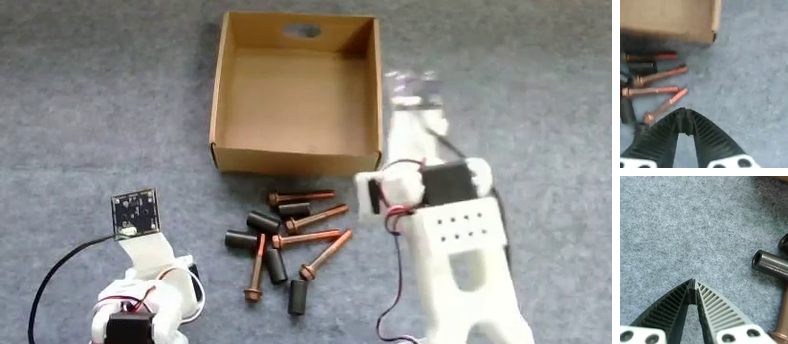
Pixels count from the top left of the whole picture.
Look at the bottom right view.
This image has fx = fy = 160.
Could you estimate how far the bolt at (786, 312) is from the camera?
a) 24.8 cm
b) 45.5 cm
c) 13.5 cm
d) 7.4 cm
c
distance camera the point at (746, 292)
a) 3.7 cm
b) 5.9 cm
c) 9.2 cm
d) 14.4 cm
d
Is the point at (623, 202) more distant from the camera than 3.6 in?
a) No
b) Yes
b
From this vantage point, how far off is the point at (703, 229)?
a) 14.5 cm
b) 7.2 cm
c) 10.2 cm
a
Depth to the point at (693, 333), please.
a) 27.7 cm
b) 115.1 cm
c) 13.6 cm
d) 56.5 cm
c
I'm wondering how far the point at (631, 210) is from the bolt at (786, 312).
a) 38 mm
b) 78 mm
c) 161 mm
c
